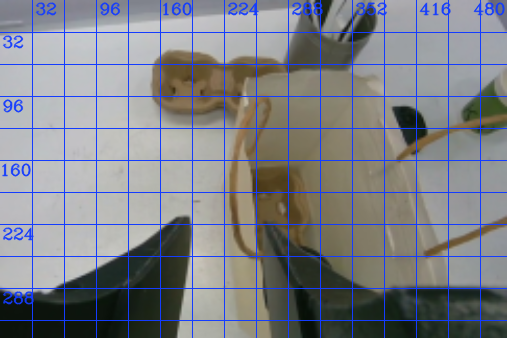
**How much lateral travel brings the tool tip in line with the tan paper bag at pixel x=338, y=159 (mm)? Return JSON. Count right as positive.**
{"right_mm": 115}

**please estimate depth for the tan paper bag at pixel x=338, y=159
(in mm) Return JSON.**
{"result_mm": 363}

